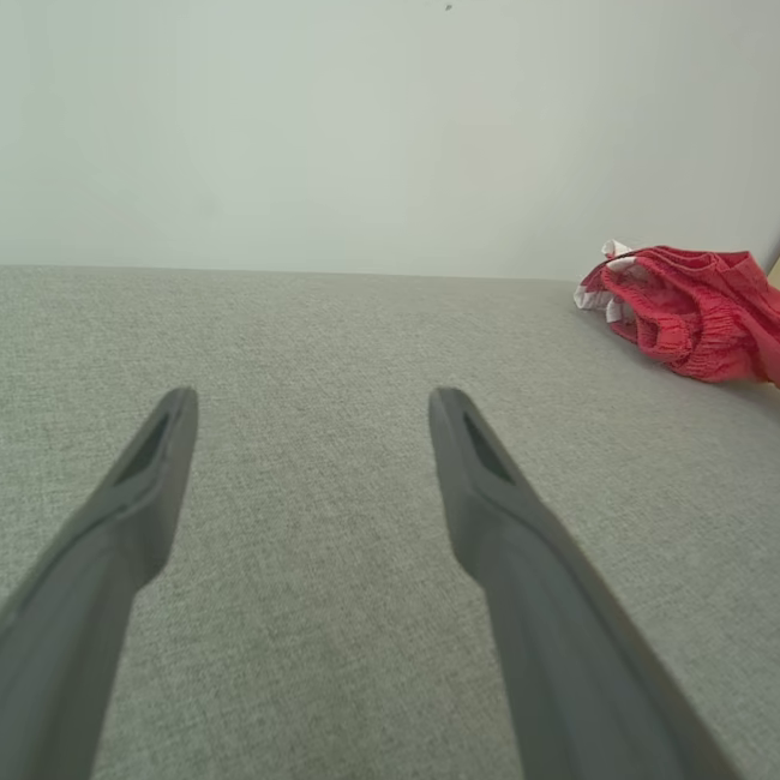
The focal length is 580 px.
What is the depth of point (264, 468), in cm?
20.7
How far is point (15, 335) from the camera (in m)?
0.241
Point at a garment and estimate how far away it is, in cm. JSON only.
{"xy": [688, 303], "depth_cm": 37.8}
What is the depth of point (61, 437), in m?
0.194
